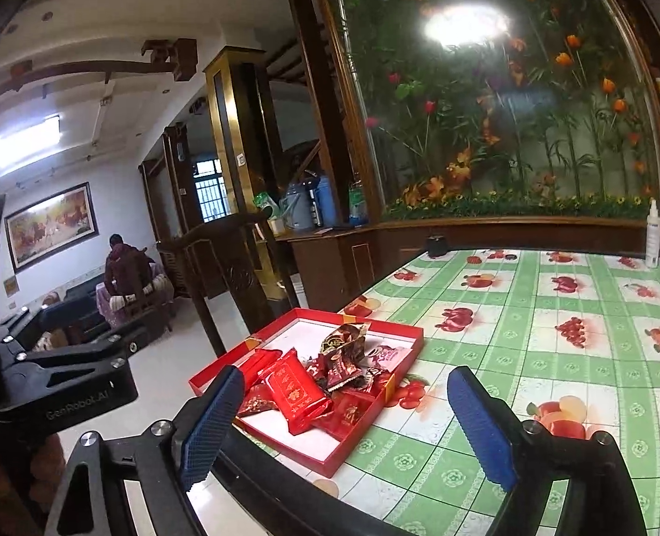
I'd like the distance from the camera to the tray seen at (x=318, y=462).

About 22 cm.

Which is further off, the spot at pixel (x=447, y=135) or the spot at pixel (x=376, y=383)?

The spot at pixel (x=447, y=135).

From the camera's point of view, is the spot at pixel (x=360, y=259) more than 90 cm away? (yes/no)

Yes.

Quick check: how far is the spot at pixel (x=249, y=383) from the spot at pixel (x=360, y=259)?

About 149 cm.

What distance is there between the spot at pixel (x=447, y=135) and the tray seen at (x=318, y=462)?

About 158 cm.

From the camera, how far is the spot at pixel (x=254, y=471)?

About 24 cm.

